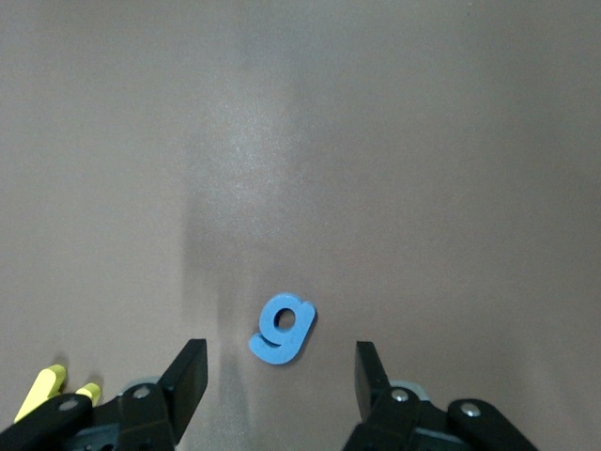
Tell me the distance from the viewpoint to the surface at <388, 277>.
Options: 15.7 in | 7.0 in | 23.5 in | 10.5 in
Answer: 7.0 in
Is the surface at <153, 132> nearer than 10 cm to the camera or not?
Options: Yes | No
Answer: No
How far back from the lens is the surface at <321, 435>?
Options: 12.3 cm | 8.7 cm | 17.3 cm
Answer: 17.3 cm
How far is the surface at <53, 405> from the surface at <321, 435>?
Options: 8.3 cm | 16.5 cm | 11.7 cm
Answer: 11.7 cm
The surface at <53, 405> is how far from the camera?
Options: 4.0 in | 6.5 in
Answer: 4.0 in
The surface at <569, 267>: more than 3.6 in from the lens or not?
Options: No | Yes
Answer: Yes
